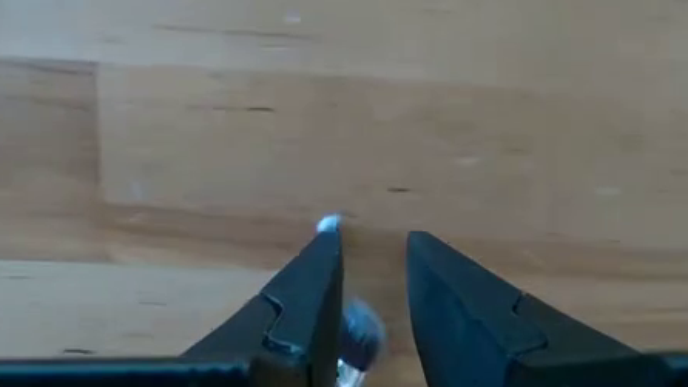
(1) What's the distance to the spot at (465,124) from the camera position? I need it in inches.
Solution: 4.0 in
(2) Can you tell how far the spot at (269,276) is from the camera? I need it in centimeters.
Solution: 10.9 cm
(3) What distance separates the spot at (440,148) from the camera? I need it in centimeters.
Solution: 10.3 cm
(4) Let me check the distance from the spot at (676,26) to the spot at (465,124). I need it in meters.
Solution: 0.046 m
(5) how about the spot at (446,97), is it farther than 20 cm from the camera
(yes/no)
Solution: no
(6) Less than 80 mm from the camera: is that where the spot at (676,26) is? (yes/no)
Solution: no
